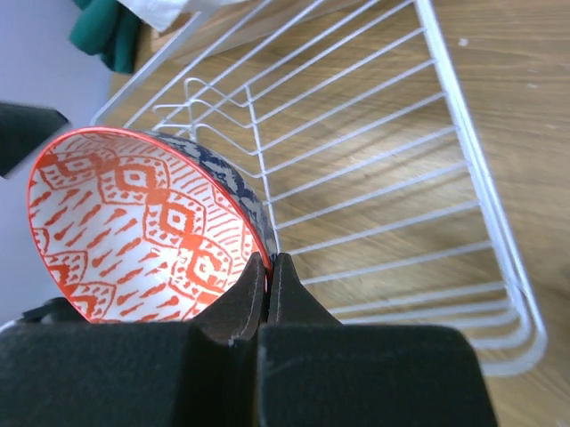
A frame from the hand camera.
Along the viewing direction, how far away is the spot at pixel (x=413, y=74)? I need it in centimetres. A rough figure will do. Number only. 30
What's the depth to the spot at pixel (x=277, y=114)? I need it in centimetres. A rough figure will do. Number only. 40
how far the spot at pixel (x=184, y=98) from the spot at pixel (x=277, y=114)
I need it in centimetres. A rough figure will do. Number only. 19
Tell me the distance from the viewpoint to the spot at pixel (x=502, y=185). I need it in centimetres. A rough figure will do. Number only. 26
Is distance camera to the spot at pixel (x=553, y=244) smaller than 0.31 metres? yep
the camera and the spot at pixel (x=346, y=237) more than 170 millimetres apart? yep
